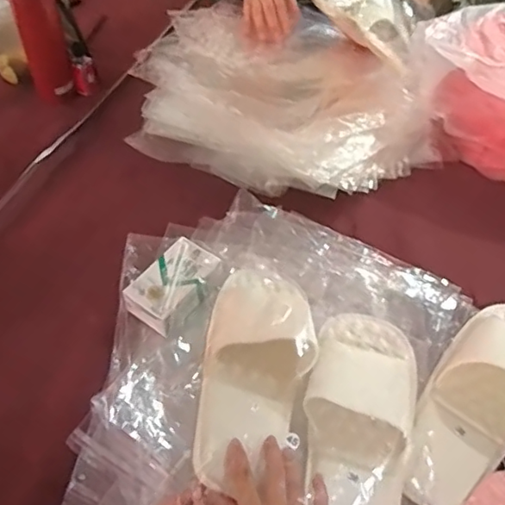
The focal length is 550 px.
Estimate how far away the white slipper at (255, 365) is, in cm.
57.1
